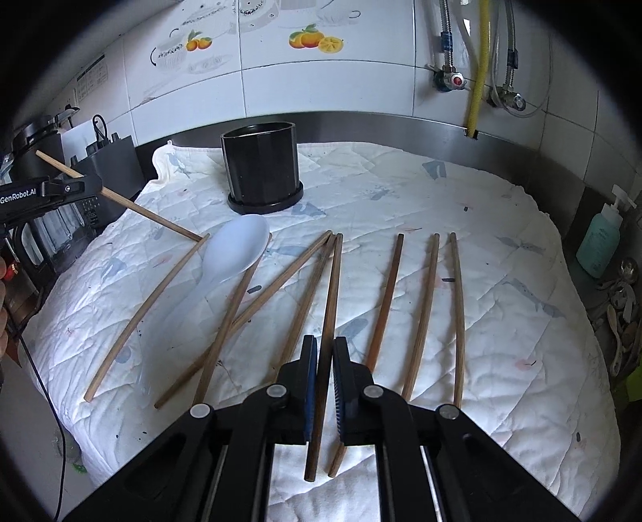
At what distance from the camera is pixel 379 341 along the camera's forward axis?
6.68 inches

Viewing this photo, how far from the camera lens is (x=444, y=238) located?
0.27m

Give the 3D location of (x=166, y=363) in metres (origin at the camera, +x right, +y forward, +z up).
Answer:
(-0.124, 0.160, -0.068)

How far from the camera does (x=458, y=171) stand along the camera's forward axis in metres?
0.38

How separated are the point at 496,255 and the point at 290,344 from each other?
0.25 m

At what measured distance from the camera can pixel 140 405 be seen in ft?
0.43

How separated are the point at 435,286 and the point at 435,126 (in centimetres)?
34.6

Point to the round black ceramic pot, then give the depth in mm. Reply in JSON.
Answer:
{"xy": [261, 164], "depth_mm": 277}

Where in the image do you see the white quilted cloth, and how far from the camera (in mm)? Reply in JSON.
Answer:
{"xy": [501, 321], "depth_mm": 176}

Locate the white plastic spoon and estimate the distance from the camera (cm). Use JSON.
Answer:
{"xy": [236, 249], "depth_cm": 24.9}

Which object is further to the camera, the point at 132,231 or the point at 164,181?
the point at 164,181

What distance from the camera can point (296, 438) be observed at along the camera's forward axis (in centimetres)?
6.2

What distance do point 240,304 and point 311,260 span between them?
82 millimetres

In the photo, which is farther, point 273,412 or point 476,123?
point 476,123

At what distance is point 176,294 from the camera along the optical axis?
21.4cm

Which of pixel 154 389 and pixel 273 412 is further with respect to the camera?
pixel 154 389

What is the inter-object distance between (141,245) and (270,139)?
0.23m

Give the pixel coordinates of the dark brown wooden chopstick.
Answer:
[331,305]

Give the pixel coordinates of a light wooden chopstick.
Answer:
(148, 212)

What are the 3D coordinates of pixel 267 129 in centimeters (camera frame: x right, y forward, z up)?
(-8.3, 32.2, 22.7)

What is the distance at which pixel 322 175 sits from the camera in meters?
0.41

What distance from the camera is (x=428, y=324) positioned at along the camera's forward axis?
0.18 meters
